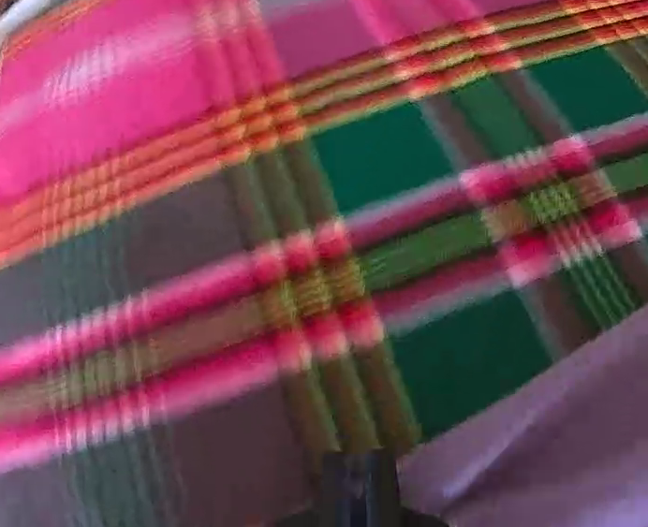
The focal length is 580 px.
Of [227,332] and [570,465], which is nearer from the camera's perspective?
[570,465]

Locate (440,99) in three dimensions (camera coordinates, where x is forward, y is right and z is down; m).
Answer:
(0.182, 0.038, -0.055)

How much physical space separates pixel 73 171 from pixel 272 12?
0.103 metres

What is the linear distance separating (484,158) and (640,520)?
0.111 meters

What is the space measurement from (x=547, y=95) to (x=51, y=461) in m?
0.193

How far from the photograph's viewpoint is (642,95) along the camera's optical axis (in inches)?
6.61

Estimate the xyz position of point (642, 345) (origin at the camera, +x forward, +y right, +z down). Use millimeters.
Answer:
(118, 74, 18)

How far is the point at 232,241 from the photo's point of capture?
17.1cm

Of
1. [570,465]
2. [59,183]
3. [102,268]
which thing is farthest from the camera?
[59,183]

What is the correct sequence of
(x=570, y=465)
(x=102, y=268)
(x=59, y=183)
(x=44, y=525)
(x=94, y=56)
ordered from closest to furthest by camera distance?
(x=570, y=465) → (x=44, y=525) → (x=102, y=268) → (x=59, y=183) → (x=94, y=56)

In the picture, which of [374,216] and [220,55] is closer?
[374,216]

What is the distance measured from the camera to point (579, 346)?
0.134 meters

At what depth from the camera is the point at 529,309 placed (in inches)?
5.57

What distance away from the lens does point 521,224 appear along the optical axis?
154mm

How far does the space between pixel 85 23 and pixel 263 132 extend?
0.471ft

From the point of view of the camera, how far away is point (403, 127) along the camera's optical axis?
0.587ft

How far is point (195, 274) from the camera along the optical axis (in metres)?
0.168

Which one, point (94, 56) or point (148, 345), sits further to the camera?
point (94, 56)

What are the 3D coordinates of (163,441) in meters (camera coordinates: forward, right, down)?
(0.145, -0.044, 0.047)

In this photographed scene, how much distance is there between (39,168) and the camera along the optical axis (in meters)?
0.209

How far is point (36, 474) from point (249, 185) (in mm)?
111

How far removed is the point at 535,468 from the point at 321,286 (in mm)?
75

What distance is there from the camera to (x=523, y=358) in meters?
0.135
